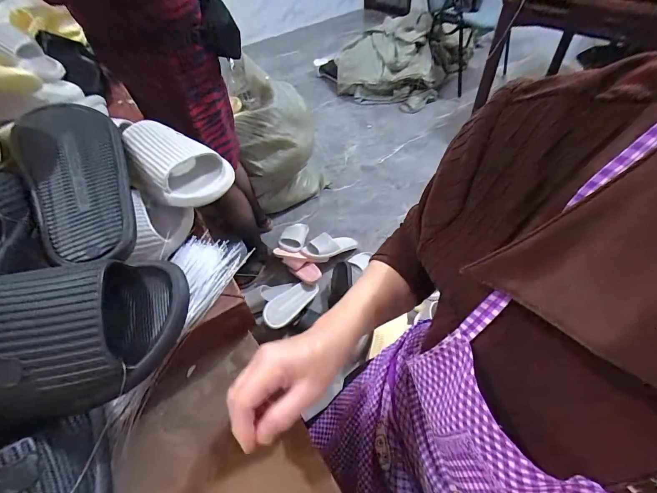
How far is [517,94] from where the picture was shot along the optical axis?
0.643ft

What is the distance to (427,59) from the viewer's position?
2401 millimetres

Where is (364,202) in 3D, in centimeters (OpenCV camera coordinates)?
(20.2, -24.7, 178.1)

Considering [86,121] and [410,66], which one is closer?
[86,121]

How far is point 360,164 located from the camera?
2.056m

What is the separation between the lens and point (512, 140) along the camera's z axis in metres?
0.192

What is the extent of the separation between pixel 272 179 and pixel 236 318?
1.277 m

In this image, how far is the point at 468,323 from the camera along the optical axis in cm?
20.8

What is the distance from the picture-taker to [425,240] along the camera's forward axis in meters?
0.243

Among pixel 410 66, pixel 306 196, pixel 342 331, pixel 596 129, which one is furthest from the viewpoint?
pixel 410 66

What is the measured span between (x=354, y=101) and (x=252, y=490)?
2650 mm

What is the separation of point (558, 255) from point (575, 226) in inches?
0.63

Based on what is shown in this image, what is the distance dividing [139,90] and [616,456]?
3.697 ft

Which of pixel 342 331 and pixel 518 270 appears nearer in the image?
pixel 518 270

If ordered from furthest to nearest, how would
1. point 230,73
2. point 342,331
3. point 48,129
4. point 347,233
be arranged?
point 347,233, point 230,73, point 48,129, point 342,331

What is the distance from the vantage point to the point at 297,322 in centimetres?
123.8

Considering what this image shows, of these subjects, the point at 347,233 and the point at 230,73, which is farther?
the point at 347,233

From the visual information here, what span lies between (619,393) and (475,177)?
0.140 metres

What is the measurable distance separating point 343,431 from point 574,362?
418 mm

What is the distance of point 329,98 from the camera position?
2520 mm

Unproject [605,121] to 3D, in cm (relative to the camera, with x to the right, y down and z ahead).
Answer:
(14.3, -6.5, 16.5)

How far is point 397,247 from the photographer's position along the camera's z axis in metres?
0.392

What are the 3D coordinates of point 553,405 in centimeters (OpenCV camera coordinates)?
(13.4, 9.5, 19.0)
